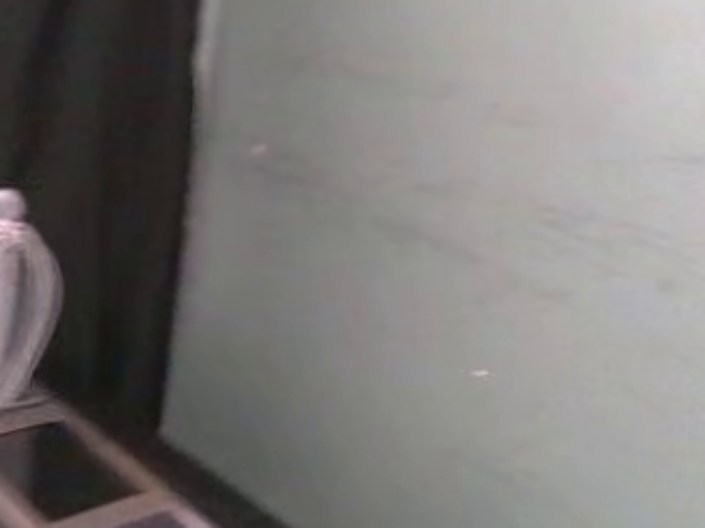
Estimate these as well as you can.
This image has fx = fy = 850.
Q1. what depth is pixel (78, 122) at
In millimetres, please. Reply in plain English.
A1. Looks like 950 millimeters.

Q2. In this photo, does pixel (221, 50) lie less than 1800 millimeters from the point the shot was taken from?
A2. yes

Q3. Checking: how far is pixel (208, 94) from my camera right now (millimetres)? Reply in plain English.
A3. Depth: 1000 millimeters.

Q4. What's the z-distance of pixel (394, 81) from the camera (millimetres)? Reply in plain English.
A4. I'd say 852 millimeters.

